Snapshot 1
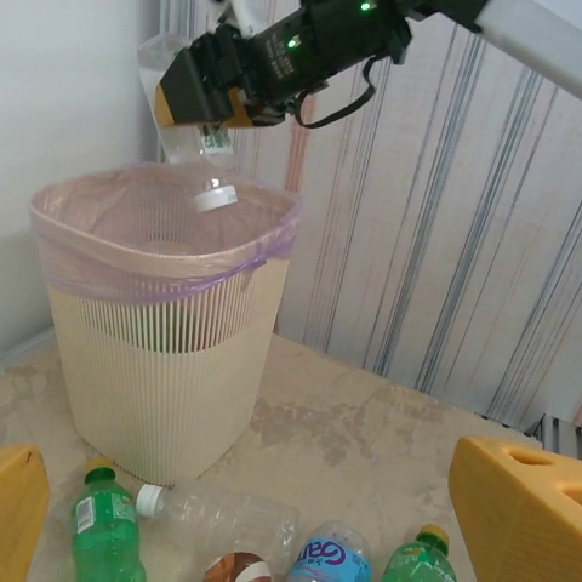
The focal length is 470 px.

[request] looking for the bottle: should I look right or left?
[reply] Left
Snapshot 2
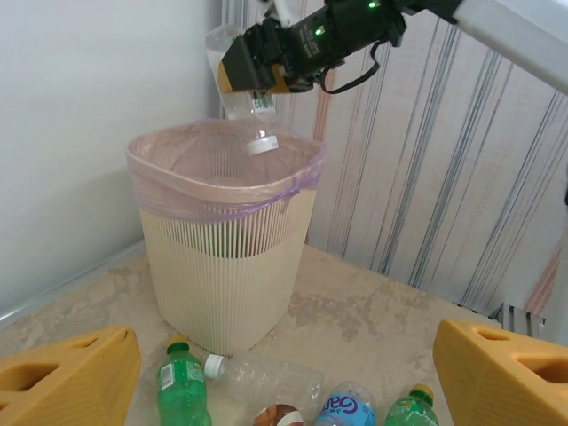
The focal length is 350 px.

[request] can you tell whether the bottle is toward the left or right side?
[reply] Left
